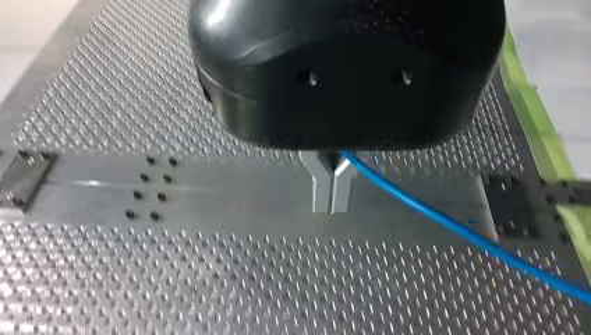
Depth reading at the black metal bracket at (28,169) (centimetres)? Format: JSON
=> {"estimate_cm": 55.6}
